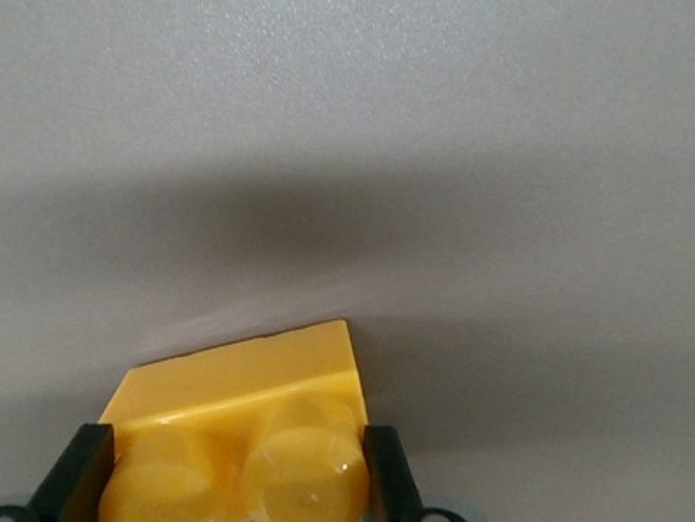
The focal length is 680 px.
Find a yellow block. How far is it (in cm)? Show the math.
Position in the image: (242, 431)
Edge pixels: (111, 479), (362, 424)
Size in the image = √((362 − 111)² + (479 − 424)²) = 257 px
Actual size ≈ 5.6 cm
Depth = focal length × actual size / size in the image = 680 × 5.6 / 257 = 14.8 cm
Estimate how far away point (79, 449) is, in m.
0.14
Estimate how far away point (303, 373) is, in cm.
16.1
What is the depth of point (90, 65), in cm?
18.3
